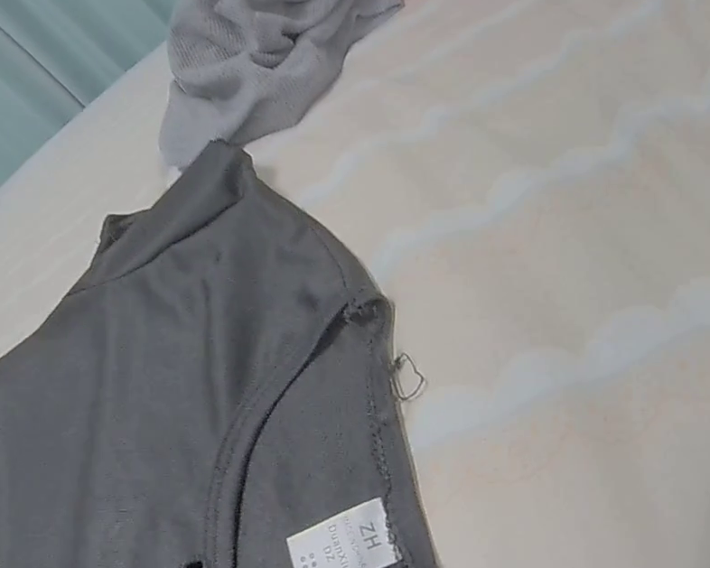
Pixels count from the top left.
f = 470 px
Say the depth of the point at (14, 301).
Roughly 40.6 cm.
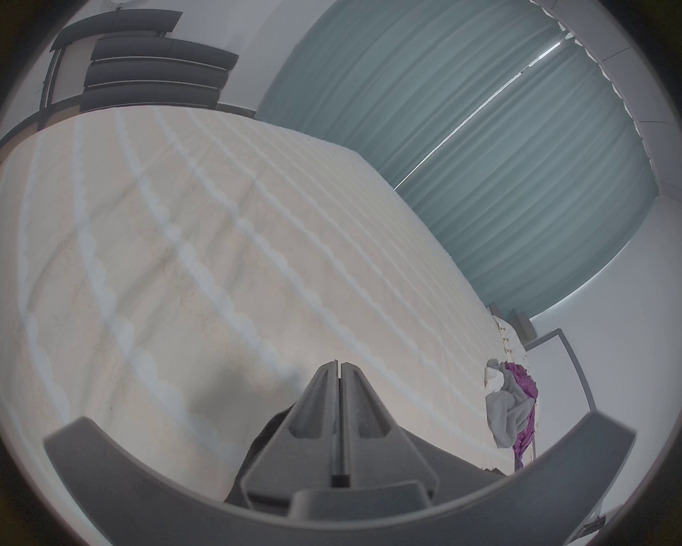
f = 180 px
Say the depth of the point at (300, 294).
Roughly 19.8 cm.
